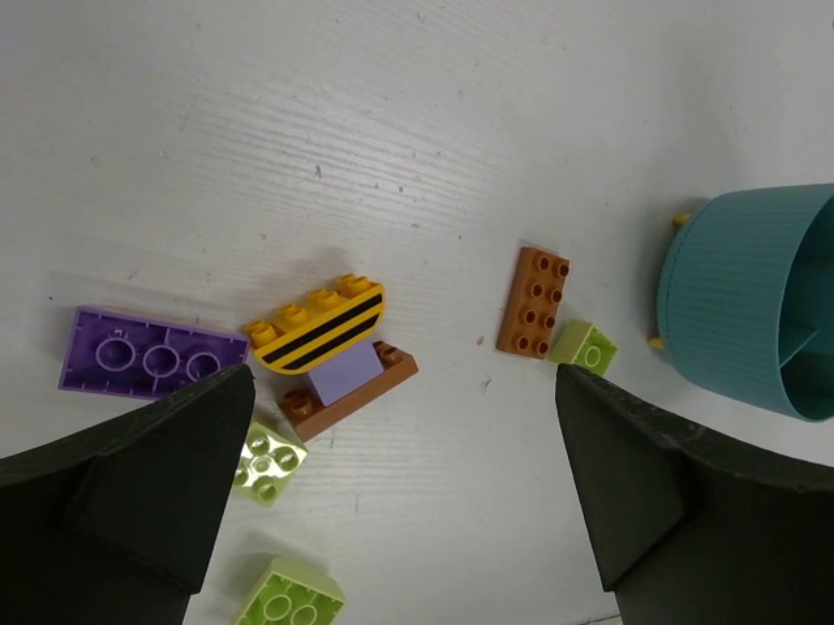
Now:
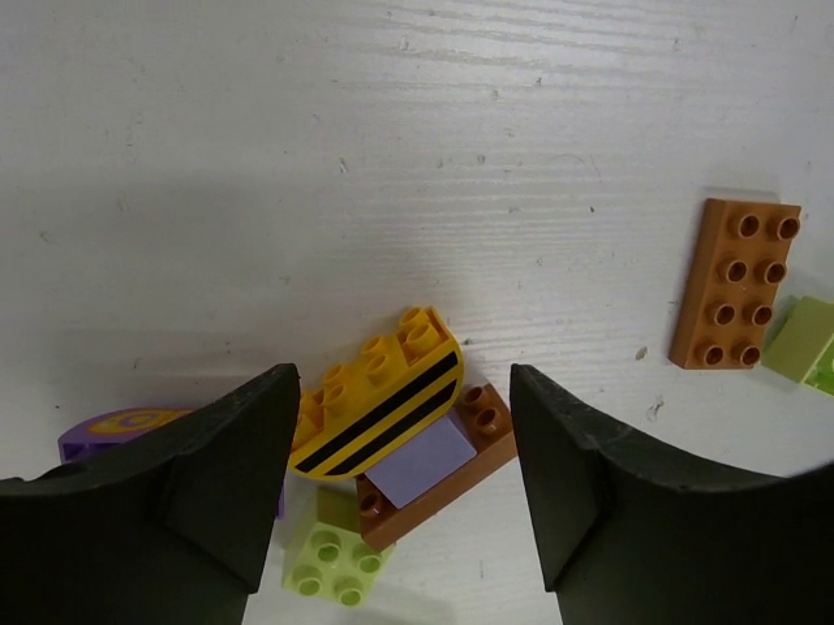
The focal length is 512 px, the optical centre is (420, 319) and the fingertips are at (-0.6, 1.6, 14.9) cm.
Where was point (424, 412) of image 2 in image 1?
[354, 332]
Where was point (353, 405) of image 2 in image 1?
[306, 321]
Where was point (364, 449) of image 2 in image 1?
[310, 353]
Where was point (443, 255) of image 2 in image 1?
[368, 245]
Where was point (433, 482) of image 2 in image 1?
[353, 387]
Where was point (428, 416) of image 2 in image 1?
[357, 335]
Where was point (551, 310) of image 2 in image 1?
[430, 299]
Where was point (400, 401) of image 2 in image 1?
[338, 323]
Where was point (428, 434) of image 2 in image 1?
[355, 349]
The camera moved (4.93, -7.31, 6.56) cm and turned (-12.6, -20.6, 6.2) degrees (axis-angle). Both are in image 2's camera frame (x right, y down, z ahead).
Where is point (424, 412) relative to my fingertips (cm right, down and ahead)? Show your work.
In image 1: (354, 332)
Lens distortion: small
Corrected for the turn = (354, 332) rotated by (12.6, 20.6, -6.2) degrees = (537, 213)
Shift in y = 213 - 412 = -199 px
Pixels from centre = 213 - 319 = -106 px
Depth = (focal length * move down - pixels from centre * move ahead) / shift = (512 * (-7.31) - (-106) * 6.56) / (-199) = (-3742.72 - (-695.36)) / (-199) = -3047.36 / (-199) = 15.3 cm
Right of the camera = (x - centre x) * depth / focal length = (424 - 420) * 15.3 / 512 = 0.1 cm
Down from the camera = (y - centre y) * depth / focal length = (412 - 319) * 15.3 / 512 = 2.8 cm
From the fingertips = (right, down, depth) - fingertips = (0.1, 2.8, 15.3) - (-0.6, 1.6, 14.9) = (0.7, 1.2, 0.4) cm
Between the fingers? yes
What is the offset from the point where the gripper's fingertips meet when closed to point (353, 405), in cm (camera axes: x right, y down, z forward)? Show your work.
In image 1: (306, 321)
Lens distortion: small
Corrected for the turn = (306, 321) rotated by (12.6, 20.6, -6.2) degrees = (487, 209)
Shift in y = 209 - 405 = -196 px
Pixels from centre = 209 - 319 = -110 px
Depth = (focal length * move down - pixels from centre * move ahead) / shift = (512 * (-7.31) - (-110) * 6.56) / (-196) = (-3742.72 - (-721.6)) / (-196) = -3021.12 / (-196) = 15.4 cm
Right of the camera = (x - centre x) * depth / focal length = (353 - 420) * 15.4 / 512 = -2.0 cm
Down from the camera = (y - centre y) * depth / focal length = (405 - 319) * 15.4 / 512 = 2.6 cm
From the fingertips = (right, down, depth) - fingertips = (-2.0, 2.6, 15.4) - (-0.6, 1.6, 14.9) = (-1.4, 1.0, 0.5) cm
Between the fingers? yes
